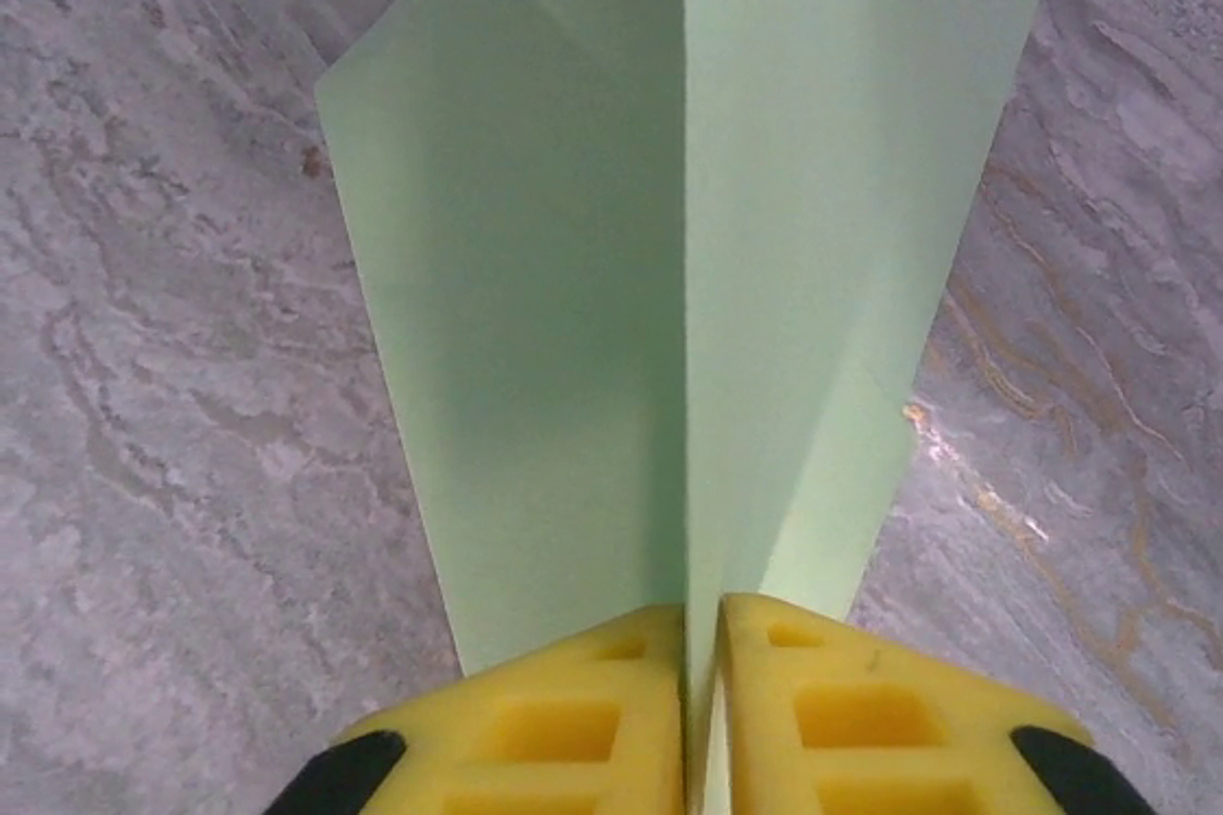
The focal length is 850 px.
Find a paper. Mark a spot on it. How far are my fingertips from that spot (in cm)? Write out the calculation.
Where the fingertips would meet: at (710, 641), depth ≈ 9.3 cm
Paper: at (657, 177), depth ≈ 12.9 cm
Ahead = object depth - fingertip depth = 12.9 - 9.3 = 3.6 cm
Right of the fingertips ≈ -0.8 cm
Down from the fingertips ≈ -5.7 cm
Straight-line distance = √(ahead² + right² + down²) = √(3.6² + (-0.8)² + (-5.7)²) = 6.8 cm
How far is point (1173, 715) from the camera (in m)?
0.124
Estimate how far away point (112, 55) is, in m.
0.115
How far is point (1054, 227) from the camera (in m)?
0.151
